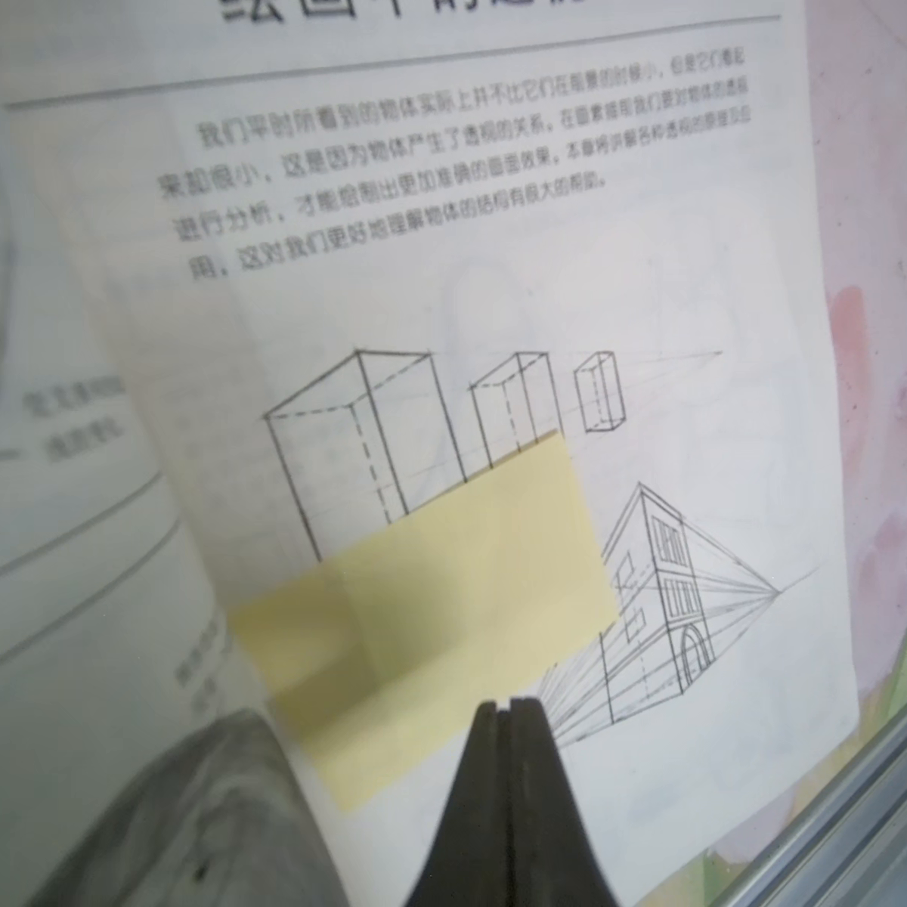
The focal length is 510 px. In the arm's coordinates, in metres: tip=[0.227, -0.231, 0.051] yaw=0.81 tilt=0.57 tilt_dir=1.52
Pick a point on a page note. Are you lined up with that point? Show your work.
Page note: pixel (461, 588)
Where the gripper would land: (454, 652)
Error right in the picture ~ 0.001 m
Error up in the picture ~ 0.015 m
Picture right, in the arm's axes = (cos(yaw), sin(yaw)) = (cos(0.81), sin(0.81)) = (0.689, 0.724)
Picture up, in the arm's axes = (-sin(yaw), cos(yaw)) = (-0.724, 0.689)
Move = error right * picture right + error up * picture up = 0.001 * (0.689, 0.724) + 0.015 * (-0.724, 0.689) = (-0.010, 0.011) m
Target = tip + move = (0.227, -0.231) + (-0.010, 0.011) = (0.217, -0.220) m
Distance to move = sqrt((-0.010)**2 + 0.011**2) = 0.015 m
Lined up (within 0.02 m)? 0.015 < 0.02, so yes
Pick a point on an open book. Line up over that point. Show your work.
Open book: pixel (695, 276)
Where the gripper would land: (454, 652)
Error right in the picture ~ 0.067 m
Error up in the picture ~ 0.087 m
Picture right, in the arm's axes = (cos(yaw), sin(yaw)) = (cos(0.81), sin(0.81)) = (0.689, 0.724)
Picture up, in the arm's axes = (-sin(yaw), cos(yaw)) = (-0.724, 0.689)
Move = error right * picture right + error up * picture up = 0.067 * (0.689, 0.724) + 0.087 * (-0.724, 0.689) = (-0.017, 0.108) m
Target = tip + move = (0.227, -0.231) + (-0.017, 0.108) = (0.210, -0.123) m
Distance to move = sqrt((-0.017)**2 + 0.108**2) = 0.109 m
Lined up before moving (within 0.02 m)? 0.109 >= 0.02, so no
